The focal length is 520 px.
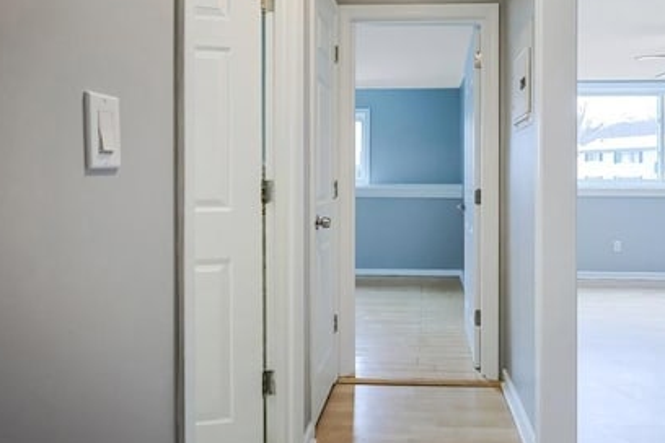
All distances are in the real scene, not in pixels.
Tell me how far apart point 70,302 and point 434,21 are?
2528 millimetres

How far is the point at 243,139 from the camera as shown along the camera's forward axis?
75.7 inches

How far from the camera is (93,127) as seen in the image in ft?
2.61

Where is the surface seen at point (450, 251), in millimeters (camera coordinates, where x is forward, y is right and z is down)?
(5975, 1380, 342)

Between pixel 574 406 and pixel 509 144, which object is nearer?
pixel 574 406

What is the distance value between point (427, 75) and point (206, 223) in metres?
3.95

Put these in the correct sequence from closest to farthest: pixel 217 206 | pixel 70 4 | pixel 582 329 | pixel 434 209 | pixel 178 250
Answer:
pixel 70 4, pixel 178 250, pixel 217 206, pixel 582 329, pixel 434 209

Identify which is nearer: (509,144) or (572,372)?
(572,372)

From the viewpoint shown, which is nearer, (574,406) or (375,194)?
(574,406)

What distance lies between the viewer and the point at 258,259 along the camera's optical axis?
199 cm

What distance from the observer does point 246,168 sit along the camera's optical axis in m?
1.94

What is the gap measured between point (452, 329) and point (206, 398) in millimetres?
2365

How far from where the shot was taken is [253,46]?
189 centimetres

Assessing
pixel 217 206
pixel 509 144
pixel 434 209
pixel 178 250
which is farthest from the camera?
pixel 434 209

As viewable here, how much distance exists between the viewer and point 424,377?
3.03m

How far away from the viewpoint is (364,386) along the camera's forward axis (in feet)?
9.63

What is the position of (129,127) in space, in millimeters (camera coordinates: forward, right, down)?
(886, -327, -156)

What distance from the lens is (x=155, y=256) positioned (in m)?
0.99

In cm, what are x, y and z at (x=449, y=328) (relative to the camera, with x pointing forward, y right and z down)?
(399, 90, 81)

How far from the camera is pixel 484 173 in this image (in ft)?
9.21

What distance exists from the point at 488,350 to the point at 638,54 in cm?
323

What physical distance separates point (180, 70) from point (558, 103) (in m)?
1.45

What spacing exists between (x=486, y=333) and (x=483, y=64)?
1.51 meters
